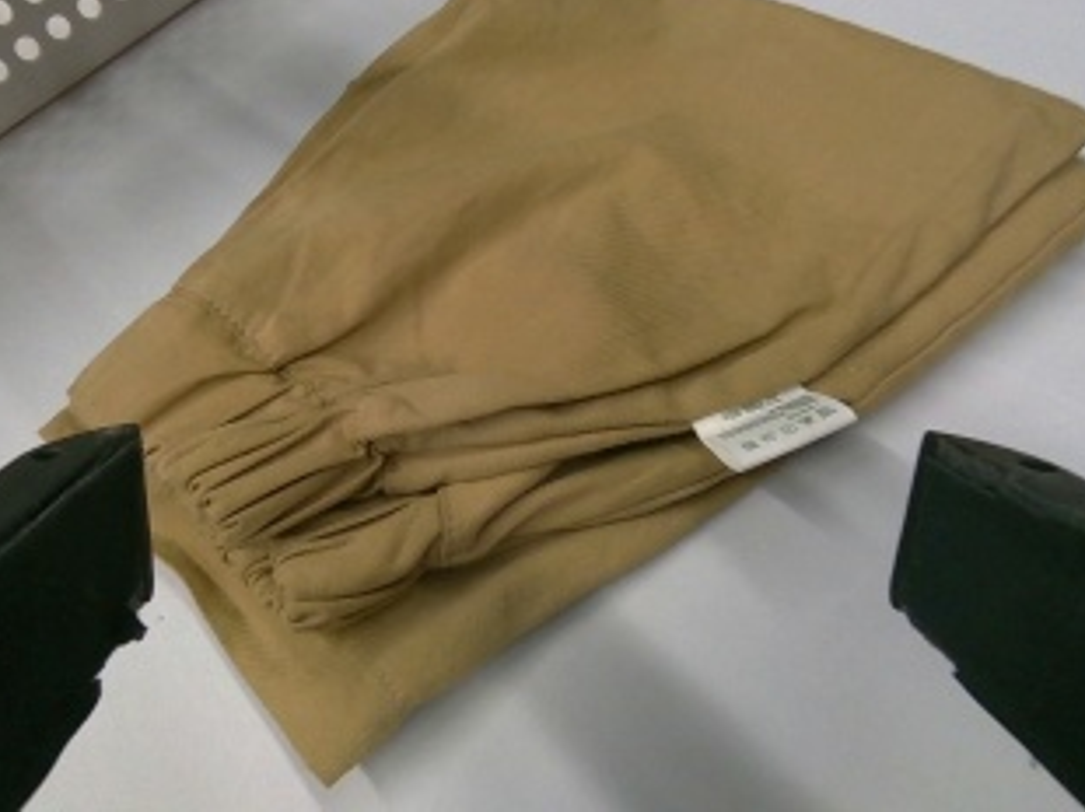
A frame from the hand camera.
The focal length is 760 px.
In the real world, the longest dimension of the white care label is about 2.6 cm.
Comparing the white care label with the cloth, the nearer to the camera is the white care label.
